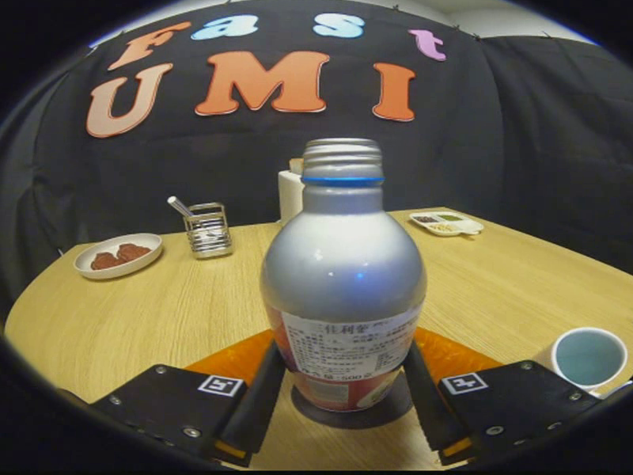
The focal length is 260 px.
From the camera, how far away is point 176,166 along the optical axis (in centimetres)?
52.4

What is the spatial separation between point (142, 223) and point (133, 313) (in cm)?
42.3

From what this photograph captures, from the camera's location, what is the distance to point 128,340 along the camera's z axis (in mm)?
185

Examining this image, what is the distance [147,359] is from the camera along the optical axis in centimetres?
16.5

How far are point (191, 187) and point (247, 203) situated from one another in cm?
14.6

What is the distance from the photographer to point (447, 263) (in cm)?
33.4

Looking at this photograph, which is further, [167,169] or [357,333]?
[167,169]

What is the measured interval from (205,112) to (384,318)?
60.5 centimetres

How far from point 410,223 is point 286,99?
424mm

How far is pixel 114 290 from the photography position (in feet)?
0.90

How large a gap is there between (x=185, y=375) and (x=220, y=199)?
1.849 ft

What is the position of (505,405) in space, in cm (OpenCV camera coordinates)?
(5.5, 5.8, 4.4)

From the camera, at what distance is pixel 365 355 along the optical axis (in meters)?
0.08

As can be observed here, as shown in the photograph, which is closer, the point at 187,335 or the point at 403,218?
the point at 187,335

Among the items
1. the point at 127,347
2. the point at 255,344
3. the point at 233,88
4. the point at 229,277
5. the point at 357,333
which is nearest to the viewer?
the point at 357,333

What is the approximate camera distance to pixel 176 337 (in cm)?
19.9

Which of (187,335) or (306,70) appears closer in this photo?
(187,335)

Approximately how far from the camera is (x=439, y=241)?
1.391 feet

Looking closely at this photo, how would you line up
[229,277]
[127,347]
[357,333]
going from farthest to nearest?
[229,277] → [127,347] → [357,333]

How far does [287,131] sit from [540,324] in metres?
0.61

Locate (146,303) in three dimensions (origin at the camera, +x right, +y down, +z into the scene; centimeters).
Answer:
(-20.4, 8.9, 25.2)

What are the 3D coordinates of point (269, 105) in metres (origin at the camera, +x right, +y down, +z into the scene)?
(-0.112, -0.342, 0.513)

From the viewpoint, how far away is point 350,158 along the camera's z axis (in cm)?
7.8
